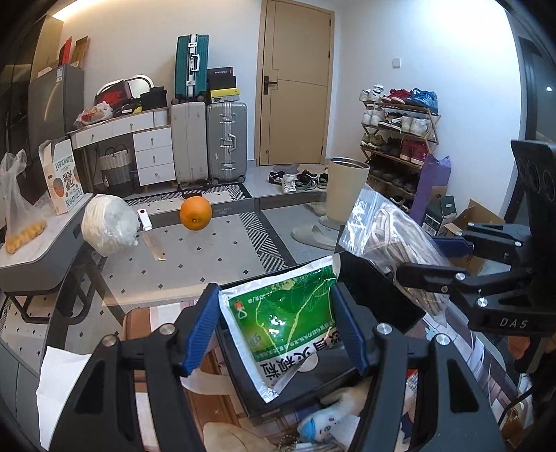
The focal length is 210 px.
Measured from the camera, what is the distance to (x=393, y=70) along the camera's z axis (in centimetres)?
129.0

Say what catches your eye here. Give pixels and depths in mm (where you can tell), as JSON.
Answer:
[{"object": "side table", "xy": [38, 250]}, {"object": "glass table", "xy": [208, 264]}, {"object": "black box", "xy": [375, 295], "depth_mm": 209}, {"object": "beige bin", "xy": [345, 188], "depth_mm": 386}, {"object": "knife", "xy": [149, 232], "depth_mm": 376}]

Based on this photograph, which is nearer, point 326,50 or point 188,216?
point 188,216

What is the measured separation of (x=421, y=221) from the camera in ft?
4.012

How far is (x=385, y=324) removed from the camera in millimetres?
75

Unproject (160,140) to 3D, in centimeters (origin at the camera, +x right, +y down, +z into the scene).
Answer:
(-95.4, -74.6, 145.0)

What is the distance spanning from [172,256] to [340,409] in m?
0.321

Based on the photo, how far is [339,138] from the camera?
232.0 cm

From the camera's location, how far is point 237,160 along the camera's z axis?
5.776ft

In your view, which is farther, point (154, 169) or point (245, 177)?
point (245, 177)

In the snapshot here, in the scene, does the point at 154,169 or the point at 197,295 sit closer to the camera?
the point at 197,295

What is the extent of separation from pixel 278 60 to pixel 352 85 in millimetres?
858

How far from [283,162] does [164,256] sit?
2.336 metres

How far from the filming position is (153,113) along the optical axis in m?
1.309

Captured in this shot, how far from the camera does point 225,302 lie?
0.111 meters

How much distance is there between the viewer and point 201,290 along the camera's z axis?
0.267 metres

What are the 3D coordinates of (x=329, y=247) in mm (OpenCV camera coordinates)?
(93, 28, 371)

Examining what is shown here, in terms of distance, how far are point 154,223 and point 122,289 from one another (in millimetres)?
194
